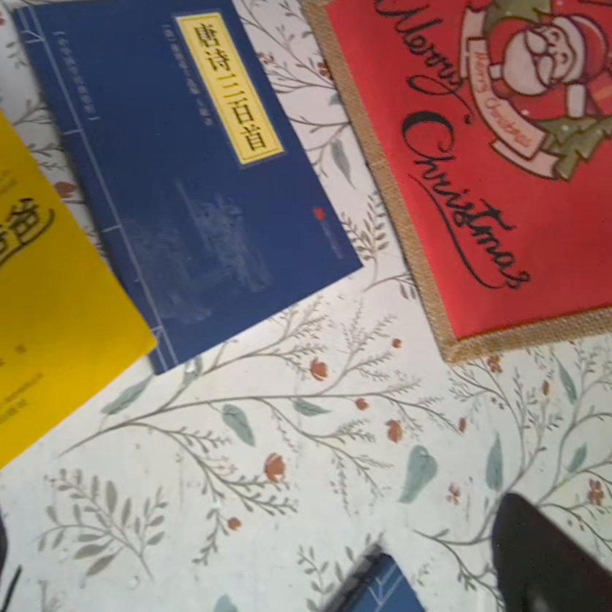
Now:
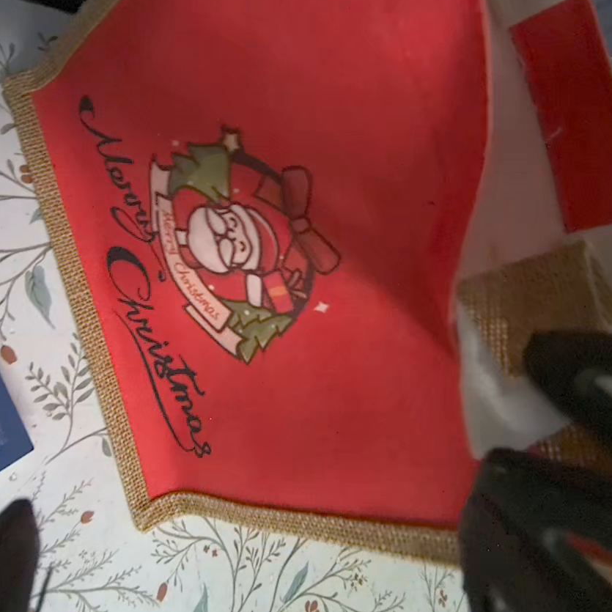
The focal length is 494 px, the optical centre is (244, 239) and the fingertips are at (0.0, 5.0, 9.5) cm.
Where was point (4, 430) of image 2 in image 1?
[340, 248]
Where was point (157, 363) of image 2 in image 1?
[456, 213]
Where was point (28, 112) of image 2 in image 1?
[322, 21]
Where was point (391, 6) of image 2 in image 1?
out of view
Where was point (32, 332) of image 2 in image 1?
[340, 188]
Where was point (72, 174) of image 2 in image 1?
[366, 62]
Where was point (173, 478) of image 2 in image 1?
[478, 318]
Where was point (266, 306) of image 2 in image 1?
[590, 113]
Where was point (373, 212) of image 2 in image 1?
out of view
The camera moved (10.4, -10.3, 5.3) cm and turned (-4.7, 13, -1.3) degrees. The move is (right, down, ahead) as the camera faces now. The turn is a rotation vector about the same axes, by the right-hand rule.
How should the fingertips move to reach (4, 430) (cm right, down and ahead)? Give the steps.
Match in image 1: (340, 248)
Lens distortion: small
Corrected for the turn = (340, 248) rotated by (4.7, -13, 1.3) degrees = (227, 208)
Shift in x = 227 − 4 = 223 px
Pixels from centre = 227 − 244 = -17 px
Depth = (focal length × move right − pixels from centre × move ahead) ÷ shift = (494 × 10.4 − (-17) × 5.3) ÷ 223 = (5137.6 − (-90.1)) ÷ 223 = 5227.7 ÷ 223 = 23.4 cm
Right of the camera ≈ -11.4 cm
Down from the camera ≈ 8.5 cm
Offset = (right, down, depth) − fingertips = (-11.4, 8.5, 23.4) − (0.0, 5.0, 9.5) = (-11.4, 3.5, 13.9) cm
Would the fingertips close on that exact spot? no
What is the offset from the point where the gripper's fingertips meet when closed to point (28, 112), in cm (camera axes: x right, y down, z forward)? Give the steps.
Match in image 1: (322, 21)
Lens distortion: small
Corrected for the turn = (322, 21) rotated by (4.7, -13, 1.3) degrees = (216, -26)
Shift in x = 216 − 28 = 188 px
Pixels from centre = 216 − 244 = -28 px
Depth = (focal length × move right − pixels from centre × move ahead) ÷ shift = (494 × 10.4 − (-28) × 5.3) ÷ 188 = (5137.6 − (-148.4)) ÷ 188 = 5286 ÷ 188 = 28.1 cm
Right of the camera ≈ -12.3 cm
Down from the camera ≈ -6.8 cm
Offset = (right, down, depth) − fingertips = (-12.3, -6.8, 28.1) − (0.0, 5.0, 9.5) = (-12.3, -11.8, 18.6) cm
Would the fingertips close on that exact spot? no
